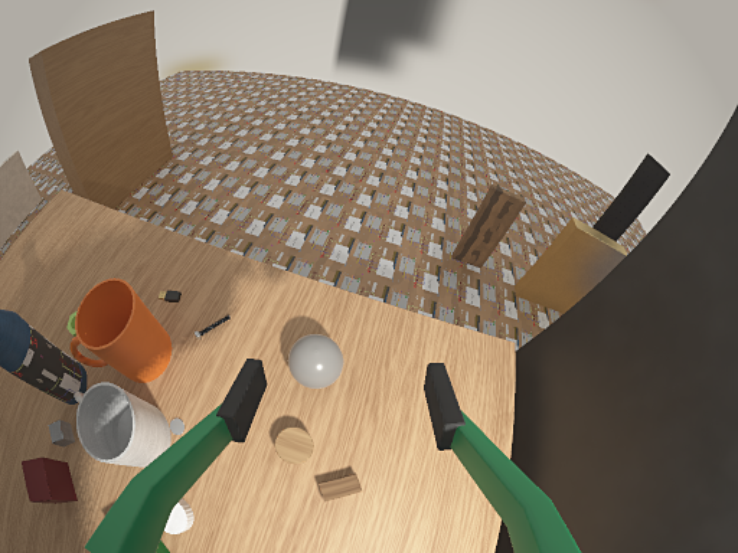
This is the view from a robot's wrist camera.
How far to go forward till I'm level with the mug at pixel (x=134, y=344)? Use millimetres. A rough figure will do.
89mm
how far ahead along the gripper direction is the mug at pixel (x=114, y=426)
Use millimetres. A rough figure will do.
42mm
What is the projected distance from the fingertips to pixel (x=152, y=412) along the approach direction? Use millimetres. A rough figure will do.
62mm
